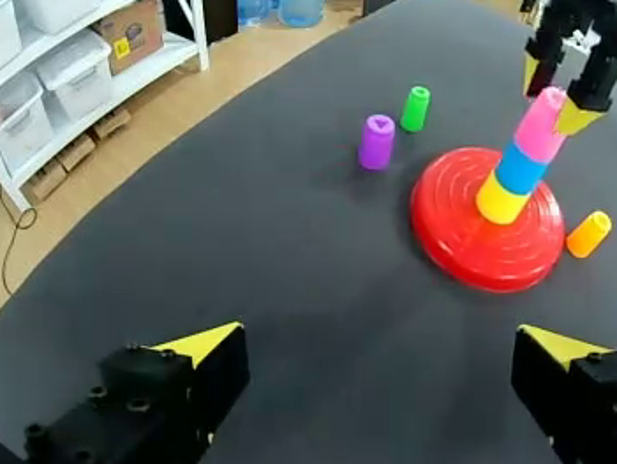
[INFO] range pixel (203, 210) to pixel (587, 228) (metres): 0.402
[INFO] which nearer pixel (385, 411) or pixel (587, 228): pixel (385, 411)
[INFO] pixel (371, 30) observed depth (metres): 0.590
[INFO] depth at pixel (432, 239) (metres): 0.330
